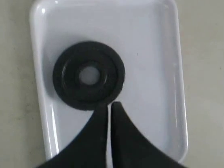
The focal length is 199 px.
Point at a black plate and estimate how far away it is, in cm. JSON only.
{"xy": [88, 75], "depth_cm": 25.6}
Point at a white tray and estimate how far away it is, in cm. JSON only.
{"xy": [153, 54], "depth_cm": 27.9}
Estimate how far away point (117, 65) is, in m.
0.252
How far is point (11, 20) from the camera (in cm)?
23.9
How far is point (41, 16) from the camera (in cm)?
24.5
